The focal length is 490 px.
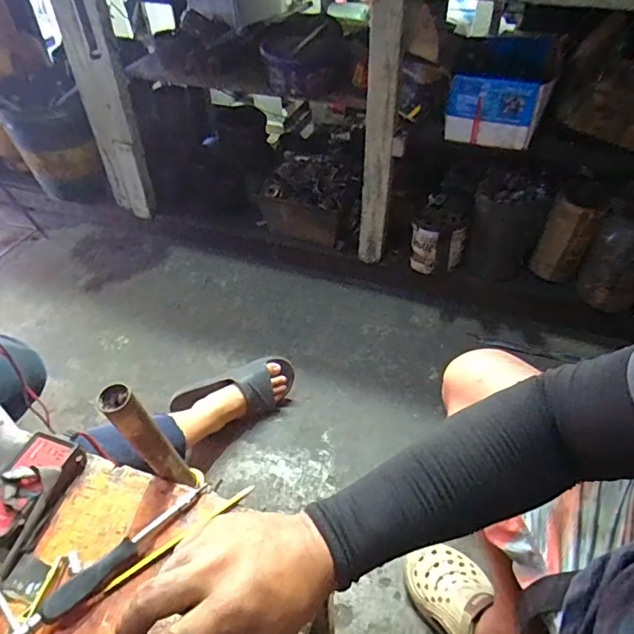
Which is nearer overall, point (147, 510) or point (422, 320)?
point (147, 510)

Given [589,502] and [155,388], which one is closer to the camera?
[589,502]

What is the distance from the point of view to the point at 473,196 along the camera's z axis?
1199 millimetres

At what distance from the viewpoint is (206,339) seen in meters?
1.347

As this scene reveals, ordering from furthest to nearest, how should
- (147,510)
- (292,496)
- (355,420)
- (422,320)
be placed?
(422,320), (355,420), (292,496), (147,510)

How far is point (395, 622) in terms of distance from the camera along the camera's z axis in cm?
82.6

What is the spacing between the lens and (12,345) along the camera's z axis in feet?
2.874

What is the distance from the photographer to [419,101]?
114.6cm

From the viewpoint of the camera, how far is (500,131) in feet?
3.502

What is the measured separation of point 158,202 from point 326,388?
2.804ft

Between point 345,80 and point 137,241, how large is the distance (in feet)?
2.700

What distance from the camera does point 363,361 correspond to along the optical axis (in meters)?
1.249

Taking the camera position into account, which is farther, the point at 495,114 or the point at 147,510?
the point at 495,114

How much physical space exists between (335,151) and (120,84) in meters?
0.620

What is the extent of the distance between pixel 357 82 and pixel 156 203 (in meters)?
0.735

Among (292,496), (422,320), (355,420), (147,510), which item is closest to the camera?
(147,510)

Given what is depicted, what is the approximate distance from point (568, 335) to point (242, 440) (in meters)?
0.894

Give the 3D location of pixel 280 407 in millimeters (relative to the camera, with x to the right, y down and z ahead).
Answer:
(-85, 215, 1154)

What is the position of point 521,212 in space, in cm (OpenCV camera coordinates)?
(50.9, -25.9, 120.2)

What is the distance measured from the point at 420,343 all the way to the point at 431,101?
1.940 ft

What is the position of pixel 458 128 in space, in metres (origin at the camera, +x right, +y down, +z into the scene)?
(0.326, -0.431, 1.117)

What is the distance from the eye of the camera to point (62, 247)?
1.624 m

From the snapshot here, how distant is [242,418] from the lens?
3.599 ft
